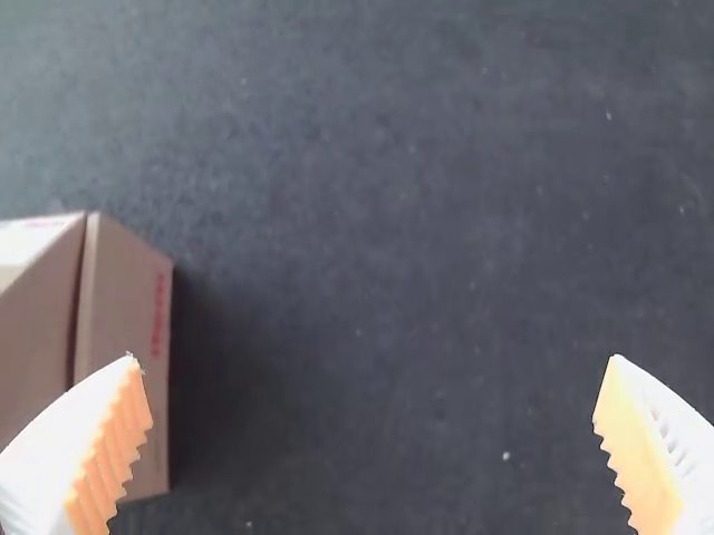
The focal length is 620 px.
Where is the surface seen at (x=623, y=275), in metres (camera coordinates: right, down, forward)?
(0.134, -0.003, 0.296)

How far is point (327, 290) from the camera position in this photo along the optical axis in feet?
1.019

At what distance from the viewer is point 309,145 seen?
1.087ft

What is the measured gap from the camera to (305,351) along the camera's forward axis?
304mm

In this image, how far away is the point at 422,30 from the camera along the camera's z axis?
0.343 metres

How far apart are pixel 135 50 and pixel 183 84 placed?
0.185 ft

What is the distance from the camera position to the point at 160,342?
11.87 inches

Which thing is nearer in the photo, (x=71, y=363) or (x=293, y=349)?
(x=71, y=363)

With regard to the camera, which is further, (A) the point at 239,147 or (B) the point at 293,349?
(A) the point at 239,147

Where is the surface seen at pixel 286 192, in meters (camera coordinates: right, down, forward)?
(-0.042, -0.047, 0.326)

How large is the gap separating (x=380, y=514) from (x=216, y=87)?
26.0cm

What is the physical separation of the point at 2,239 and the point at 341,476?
7.80 inches

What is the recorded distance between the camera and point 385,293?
0.307 meters

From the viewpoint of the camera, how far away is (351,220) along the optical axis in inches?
12.52

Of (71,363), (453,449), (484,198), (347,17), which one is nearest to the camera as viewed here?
(71,363)

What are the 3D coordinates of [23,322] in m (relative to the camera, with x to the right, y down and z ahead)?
(-0.127, 0.016, 0.195)

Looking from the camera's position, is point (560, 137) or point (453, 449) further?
point (560, 137)

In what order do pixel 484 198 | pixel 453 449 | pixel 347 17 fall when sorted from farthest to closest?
pixel 347 17 > pixel 484 198 > pixel 453 449

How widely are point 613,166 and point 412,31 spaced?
143 millimetres

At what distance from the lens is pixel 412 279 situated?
308mm

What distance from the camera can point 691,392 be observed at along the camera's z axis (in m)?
0.277

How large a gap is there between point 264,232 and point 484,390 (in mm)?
139

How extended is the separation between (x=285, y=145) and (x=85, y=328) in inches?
6.24
